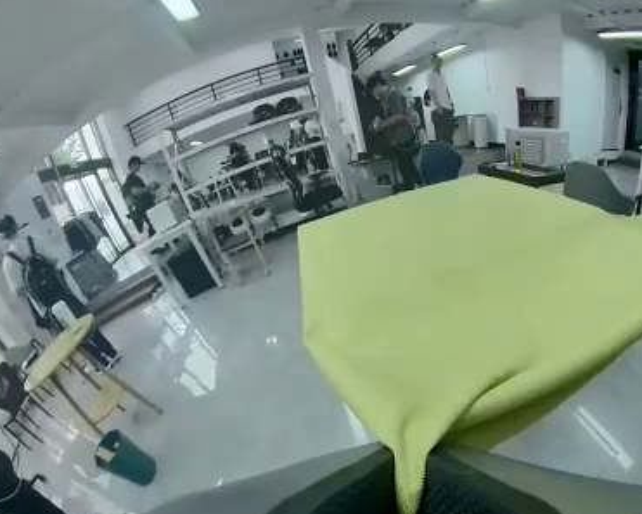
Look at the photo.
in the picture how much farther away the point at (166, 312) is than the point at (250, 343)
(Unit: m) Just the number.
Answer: 1.28
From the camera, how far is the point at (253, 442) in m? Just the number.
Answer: 1.34
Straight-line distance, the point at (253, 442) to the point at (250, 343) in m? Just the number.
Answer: 0.92
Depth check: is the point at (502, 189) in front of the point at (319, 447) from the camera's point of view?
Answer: yes
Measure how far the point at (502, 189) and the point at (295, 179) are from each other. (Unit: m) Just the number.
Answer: 3.05
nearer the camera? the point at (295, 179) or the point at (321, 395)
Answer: point at (321, 395)
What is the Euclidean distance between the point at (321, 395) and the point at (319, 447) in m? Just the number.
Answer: 0.33
